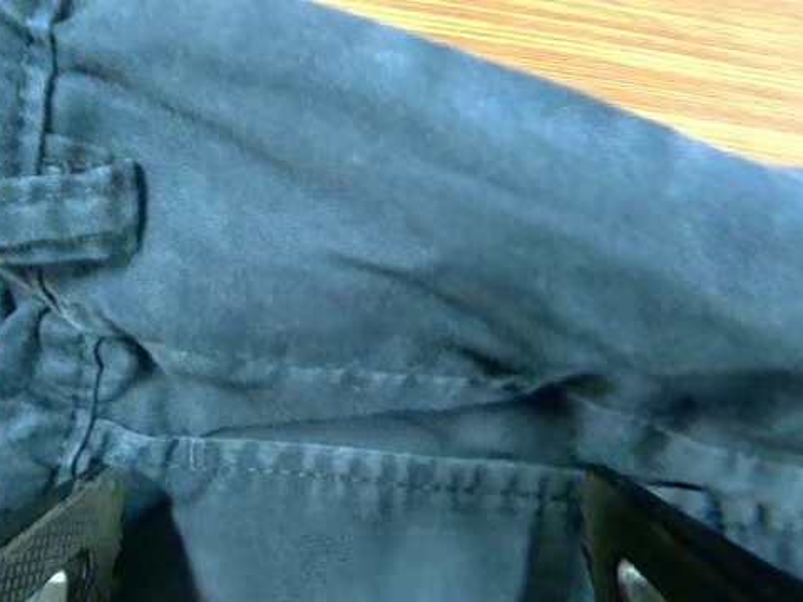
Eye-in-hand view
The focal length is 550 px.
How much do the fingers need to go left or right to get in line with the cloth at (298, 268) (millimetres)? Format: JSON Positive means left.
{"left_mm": 10}
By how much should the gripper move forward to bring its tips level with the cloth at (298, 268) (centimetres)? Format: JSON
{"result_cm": 3.1}
